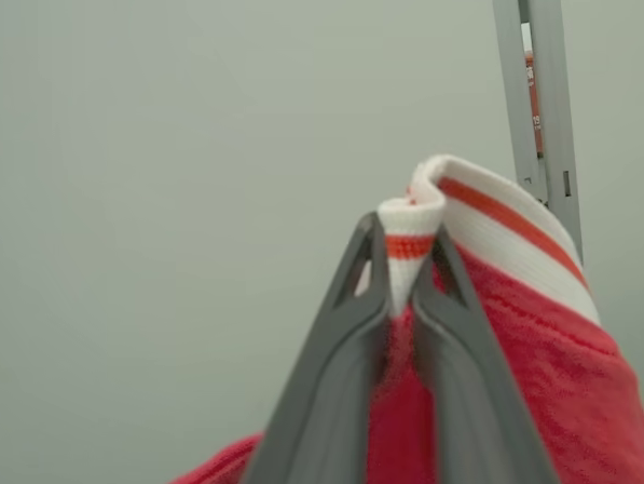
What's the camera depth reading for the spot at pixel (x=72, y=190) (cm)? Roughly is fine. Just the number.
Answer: 65
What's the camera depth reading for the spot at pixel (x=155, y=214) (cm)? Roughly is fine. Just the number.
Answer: 66
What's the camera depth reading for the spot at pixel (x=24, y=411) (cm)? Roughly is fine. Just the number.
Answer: 74
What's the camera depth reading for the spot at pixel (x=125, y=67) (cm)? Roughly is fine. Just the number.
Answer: 61
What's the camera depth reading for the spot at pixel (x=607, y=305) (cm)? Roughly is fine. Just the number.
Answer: 69
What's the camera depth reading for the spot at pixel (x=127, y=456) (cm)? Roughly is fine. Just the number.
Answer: 76
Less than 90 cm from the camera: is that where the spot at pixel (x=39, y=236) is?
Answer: yep
